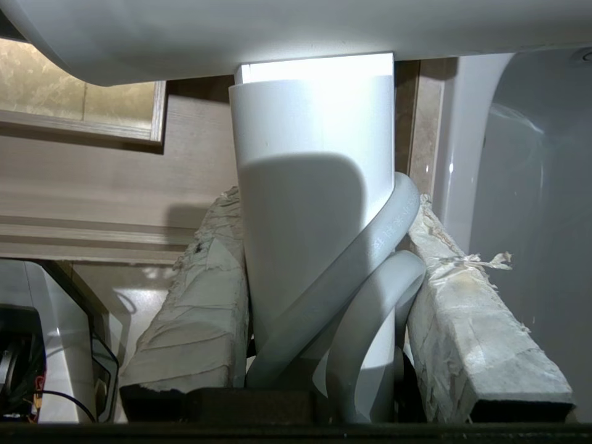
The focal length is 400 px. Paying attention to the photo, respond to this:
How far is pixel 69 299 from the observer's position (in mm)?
791

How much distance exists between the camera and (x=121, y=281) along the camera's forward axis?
1.030 metres

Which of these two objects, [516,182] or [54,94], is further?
[516,182]

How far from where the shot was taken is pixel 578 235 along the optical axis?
3.471 feet

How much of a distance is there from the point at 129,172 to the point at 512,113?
0.970 metres

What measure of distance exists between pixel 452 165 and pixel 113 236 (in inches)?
23.05

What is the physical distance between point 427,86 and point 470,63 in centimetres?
8.7

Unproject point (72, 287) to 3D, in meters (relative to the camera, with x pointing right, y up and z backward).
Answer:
(-0.476, -0.140, -0.828)

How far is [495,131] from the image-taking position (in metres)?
1.054

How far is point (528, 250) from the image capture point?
44.65 inches

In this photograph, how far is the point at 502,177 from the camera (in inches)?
42.98

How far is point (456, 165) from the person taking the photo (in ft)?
2.102

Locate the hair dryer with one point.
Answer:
(313, 185)

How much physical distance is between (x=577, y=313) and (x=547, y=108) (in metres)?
0.549

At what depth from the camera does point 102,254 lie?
2.050ft

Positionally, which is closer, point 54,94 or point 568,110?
point 54,94

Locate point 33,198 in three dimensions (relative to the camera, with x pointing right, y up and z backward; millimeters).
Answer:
(-492, 43, -727)
